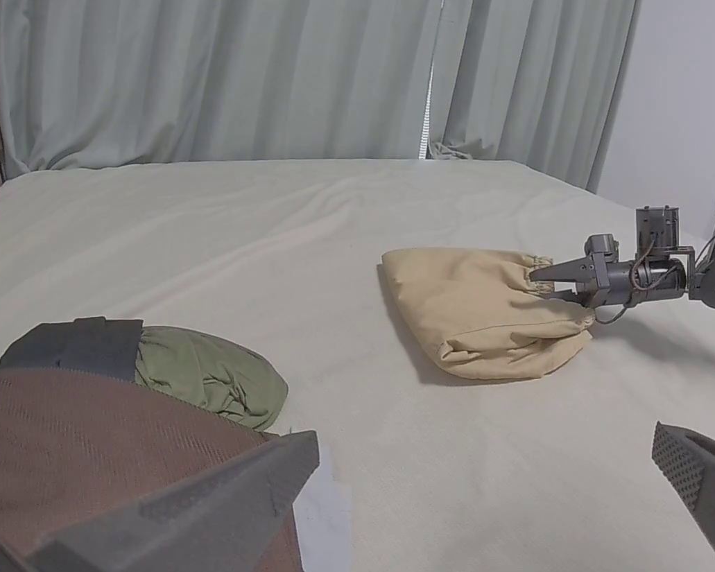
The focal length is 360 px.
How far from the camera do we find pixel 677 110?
4.452ft

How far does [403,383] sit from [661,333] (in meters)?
0.39

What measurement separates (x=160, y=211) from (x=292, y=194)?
289 millimetres

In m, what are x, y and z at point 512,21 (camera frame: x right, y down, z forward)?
(0.580, -1.123, 1.176)

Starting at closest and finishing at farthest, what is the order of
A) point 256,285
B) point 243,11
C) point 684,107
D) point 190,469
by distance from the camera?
1. point 190,469
2. point 256,285
3. point 243,11
4. point 684,107

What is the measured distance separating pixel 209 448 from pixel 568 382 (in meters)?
0.34

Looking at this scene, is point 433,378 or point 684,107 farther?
point 684,107

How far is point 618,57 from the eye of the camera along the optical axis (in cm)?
143.5

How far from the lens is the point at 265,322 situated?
0.42 metres

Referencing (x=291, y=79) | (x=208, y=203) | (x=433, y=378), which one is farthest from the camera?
(x=291, y=79)

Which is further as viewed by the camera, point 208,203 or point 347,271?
point 208,203

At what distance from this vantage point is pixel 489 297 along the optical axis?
0.42 m

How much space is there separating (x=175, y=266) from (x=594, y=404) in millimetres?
558

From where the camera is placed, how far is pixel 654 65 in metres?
1.36

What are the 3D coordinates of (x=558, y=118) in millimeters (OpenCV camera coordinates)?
(989, -875, 1519)

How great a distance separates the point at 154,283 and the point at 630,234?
3.423 ft

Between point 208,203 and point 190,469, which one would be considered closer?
point 190,469

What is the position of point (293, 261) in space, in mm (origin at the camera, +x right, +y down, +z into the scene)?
(-95, -35, 548)

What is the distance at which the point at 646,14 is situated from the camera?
1.28 metres

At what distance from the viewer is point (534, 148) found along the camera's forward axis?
1.65 metres

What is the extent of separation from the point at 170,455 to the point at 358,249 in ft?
1.40

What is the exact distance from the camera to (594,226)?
2.654ft

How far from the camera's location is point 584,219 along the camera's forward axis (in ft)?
2.83
